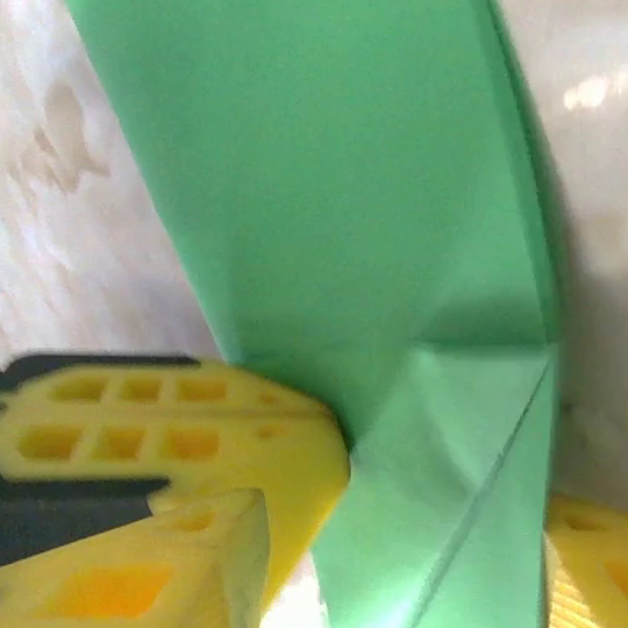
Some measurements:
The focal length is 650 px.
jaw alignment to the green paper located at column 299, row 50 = left: 0.014 m, up: 0.060 m
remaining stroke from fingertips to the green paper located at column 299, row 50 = 0.039 m
